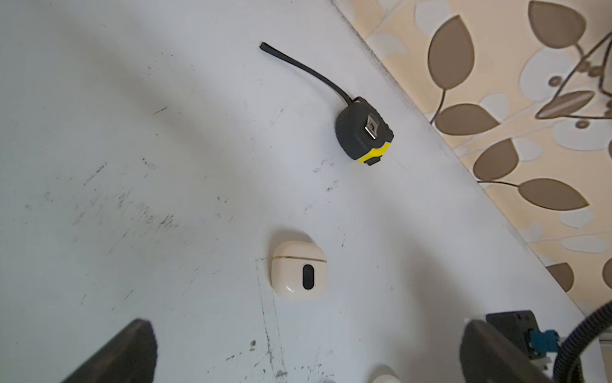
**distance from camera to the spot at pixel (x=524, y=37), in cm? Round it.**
roughly 43 centimeters

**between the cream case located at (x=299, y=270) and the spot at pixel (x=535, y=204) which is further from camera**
the spot at pixel (x=535, y=204)

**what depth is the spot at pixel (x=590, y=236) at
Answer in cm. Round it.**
roughly 62 centimeters

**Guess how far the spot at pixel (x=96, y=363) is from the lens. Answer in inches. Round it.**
roughly 3 inches

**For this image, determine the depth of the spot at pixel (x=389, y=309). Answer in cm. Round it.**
roughly 35 centimeters

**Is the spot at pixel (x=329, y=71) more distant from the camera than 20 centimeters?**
yes

